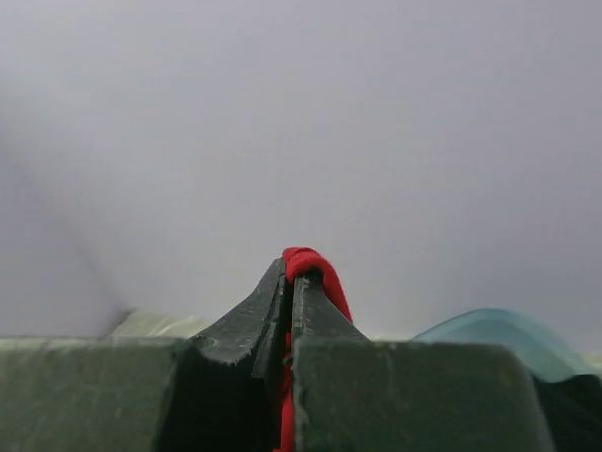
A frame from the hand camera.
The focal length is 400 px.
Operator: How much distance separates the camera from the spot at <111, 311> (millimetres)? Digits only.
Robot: 1021
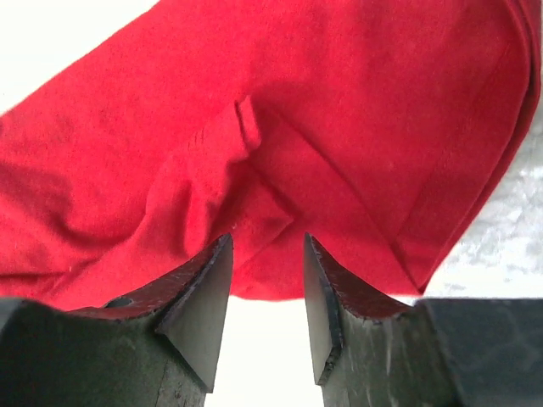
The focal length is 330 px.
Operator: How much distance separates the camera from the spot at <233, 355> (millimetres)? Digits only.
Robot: 232
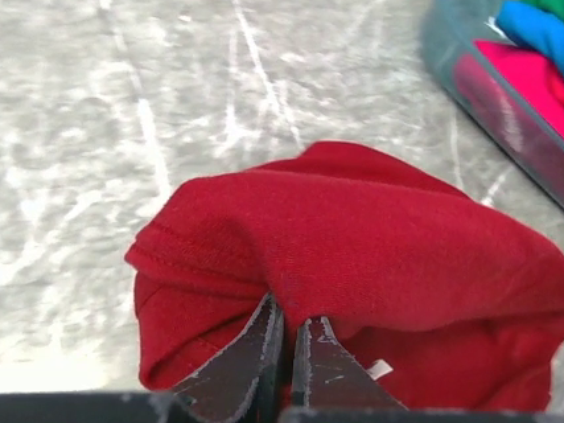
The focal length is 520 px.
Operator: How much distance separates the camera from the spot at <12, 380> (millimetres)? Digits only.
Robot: 299
